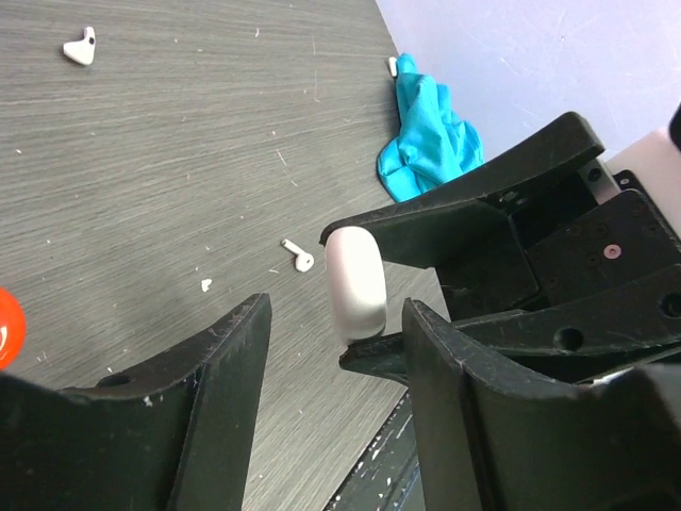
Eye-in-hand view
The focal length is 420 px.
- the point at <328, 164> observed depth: 44.1 cm
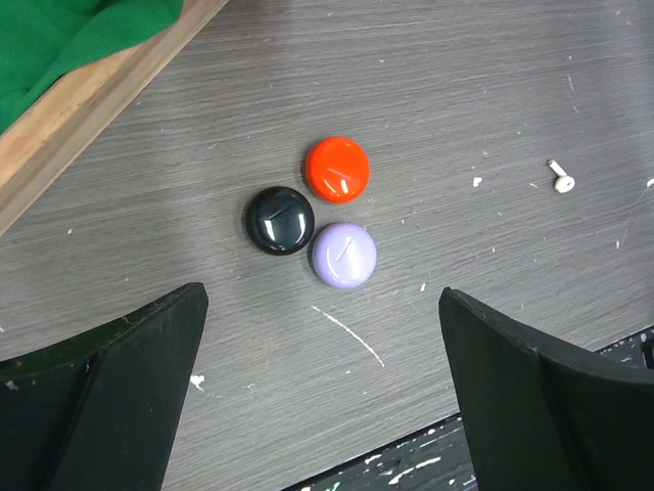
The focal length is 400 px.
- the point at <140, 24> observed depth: 21.2 cm
